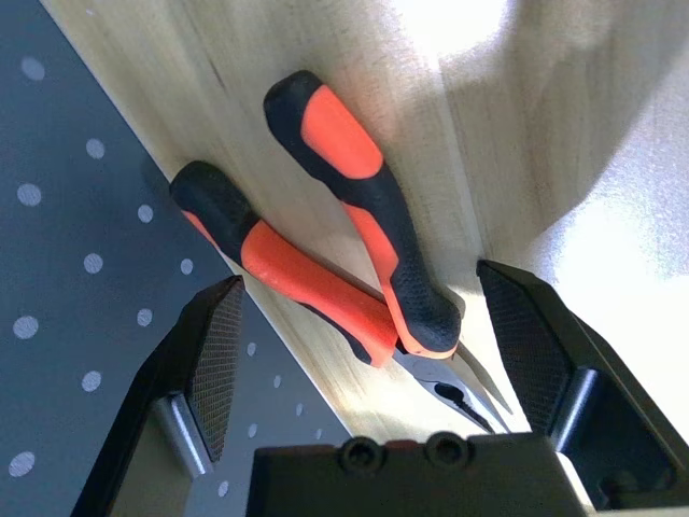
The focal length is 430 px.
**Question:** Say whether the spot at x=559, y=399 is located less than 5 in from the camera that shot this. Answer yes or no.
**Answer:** Yes

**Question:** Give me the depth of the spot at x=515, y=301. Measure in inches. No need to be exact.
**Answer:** About 4 in

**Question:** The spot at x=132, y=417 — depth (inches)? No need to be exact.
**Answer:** About 3 in

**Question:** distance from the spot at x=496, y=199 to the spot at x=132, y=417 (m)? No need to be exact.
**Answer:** About 0.11 m

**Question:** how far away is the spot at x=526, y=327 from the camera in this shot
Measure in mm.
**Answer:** About 104 mm

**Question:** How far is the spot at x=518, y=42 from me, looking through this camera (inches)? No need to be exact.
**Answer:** About 4 in

